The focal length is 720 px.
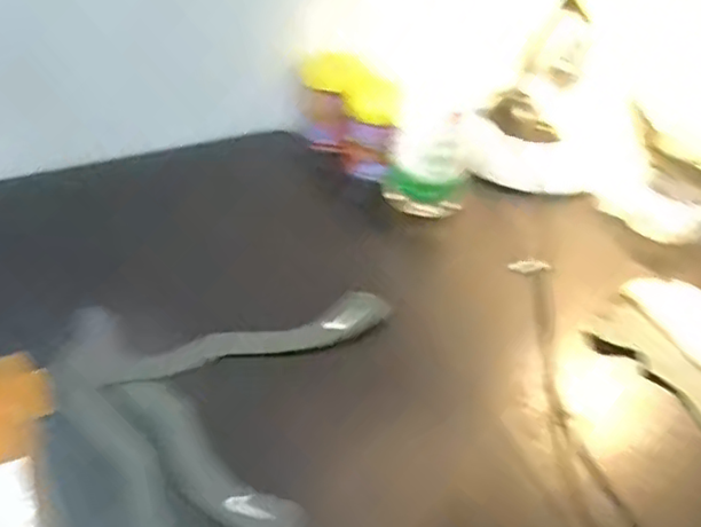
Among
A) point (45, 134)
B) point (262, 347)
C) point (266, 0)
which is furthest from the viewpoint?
point (266, 0)

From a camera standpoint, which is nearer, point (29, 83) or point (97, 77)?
point (29, 83)

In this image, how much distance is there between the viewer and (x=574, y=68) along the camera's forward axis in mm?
809

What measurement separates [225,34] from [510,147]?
37.3 cm

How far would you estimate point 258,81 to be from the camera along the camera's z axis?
0.926 meters

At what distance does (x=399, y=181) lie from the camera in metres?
0.661

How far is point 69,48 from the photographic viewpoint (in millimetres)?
673

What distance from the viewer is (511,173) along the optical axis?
67.6cm

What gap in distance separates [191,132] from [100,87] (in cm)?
16.2

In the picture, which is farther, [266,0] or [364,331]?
[266,0]

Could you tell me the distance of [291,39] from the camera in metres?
0.929

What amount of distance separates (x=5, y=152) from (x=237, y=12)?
306 millimetres

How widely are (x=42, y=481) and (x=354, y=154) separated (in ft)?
1.286

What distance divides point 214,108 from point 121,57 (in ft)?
0.563

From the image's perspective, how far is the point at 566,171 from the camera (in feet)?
2.297

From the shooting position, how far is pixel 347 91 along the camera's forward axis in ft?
2.175

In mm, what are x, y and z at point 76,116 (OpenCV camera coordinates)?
(-283, -152, 740)

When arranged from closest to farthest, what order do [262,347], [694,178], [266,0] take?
[262,347], [694,178], [266,0]

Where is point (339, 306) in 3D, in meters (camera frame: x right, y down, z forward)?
(-0.009, 0.035, 0.578)

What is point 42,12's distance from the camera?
614 mm

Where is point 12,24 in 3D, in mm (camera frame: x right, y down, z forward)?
(-280, -198, 595)

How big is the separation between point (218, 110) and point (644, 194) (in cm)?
51.2
